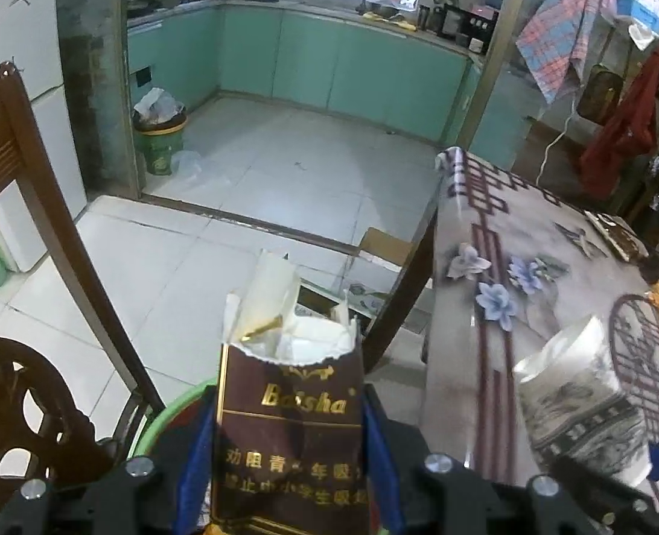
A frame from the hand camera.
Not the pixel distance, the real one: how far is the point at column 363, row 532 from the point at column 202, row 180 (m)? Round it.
It comes to 1.8 metres.

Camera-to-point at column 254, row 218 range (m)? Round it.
The point at column 254, row 218 sits about 1.6 metres away.

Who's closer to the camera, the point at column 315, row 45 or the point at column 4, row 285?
Closer: the point at column 4, row 285

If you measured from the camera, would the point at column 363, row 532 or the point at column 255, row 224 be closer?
The point at column 363, row 532 is nearer.

